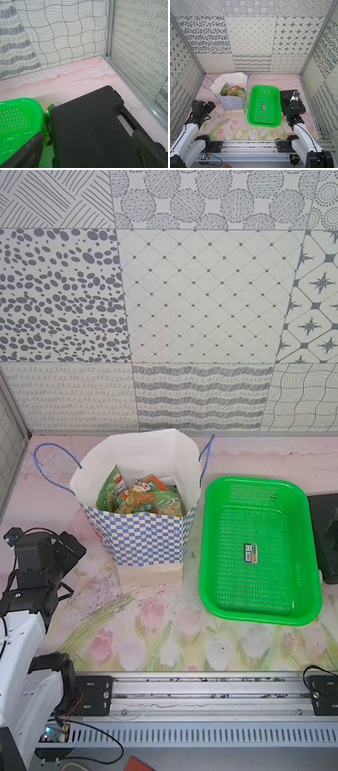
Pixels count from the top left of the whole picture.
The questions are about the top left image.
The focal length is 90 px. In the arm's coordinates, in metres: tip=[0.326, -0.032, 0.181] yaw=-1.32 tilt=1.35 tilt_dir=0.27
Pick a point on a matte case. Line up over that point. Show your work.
Matte case: pixel (91, 113)
Going straight down, the gripper lands at: (91, 163)
Gap right in the picture ≈ 0.003 m
Gap up in the picture ≈ 0.085 m
Picture right, in the arm's axes = (cos(yaw), sin(yaw)) = (cos(-1.32), sin(-1.32)) = (0.248, -0.969)
Picture up, in the arm's axes = (-sin(yaw), cos(yaw)) = (0.969, 0.248)
Move = gap right × picture right + gap up × picture up = 0.003 × (0.248, -0.969) + 0.085 × (0.969, 0.248) = (0.083, 0.018) m
Goal = tip + move = (0.326, -0.032) + (0.083, 0.018) = (0.409, -0.014) m
Distance to move = √(0.083² + 0.018²) = 0.085 m
Lined up already (within 0.02 m)? 0.085 ≥ 0.02, so no
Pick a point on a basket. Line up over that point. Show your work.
Basket: pixel (14, 102)
Going straight down, the gripper lands at: (91, 163)
Gap right in the picture ≈ -0.175 m
Gap up in the picture ≈ 0.101 m
Picture right, in the arm's axes = (cos(yaw), sin(yaw)) = (cos(-1.32), sin(-1.32)) = (0.248, -0.969)
Picture up, in the arm's axes = (-sin(yaw), cos(yaw)) = (0.969, 0.248)
Move = gap right × picture right + gap up × picture up = -0.175 × (0.248, -0.969) + 0.101 × (0.969, 0.248) = (0.054, 0.195) m
Goal = tip + move = (0.326, -0.032) + (0.054, 0.195) = (0.380, 0.163) m
Distance to move = √(0.054² + 0.195²) = 0.202 m
Lined up already (within 0.02 m)? 0.202 ≥ 0.02, so no
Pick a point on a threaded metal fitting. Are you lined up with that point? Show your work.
Threaded metal fitting: pixel (48, 140)
Going straight down, the gripper lands at: (91, 163)
Gap right in the picture ≈ -0.105 m
Gap up in the picture ≈ 0.052 m
Picture right, in the arm's axes = (cos(yaw), sin(yaw)) = (cos(-1.32), sin(-1.32)) = (0.248, -0.969)
Picture up, in the arm's axes = (-sin(yaw), cos(yaw)) = (0.969, 0.248)
Move = gap right × picture right + gap up × picture up = -0.105 × (0.248, -0.969) + 0.052 × (0.969, 0.248) = (0.024, 0.115) m
Goal = tip + move = (0.326, -0.032) + (0.024, 0.115) = (0.350, 0.083) m
Distance to move = √(0.024² + 0.115²) = 0.117 m
Lined up (within 0.02 m)? 0.117 ≥ 0.02, so no
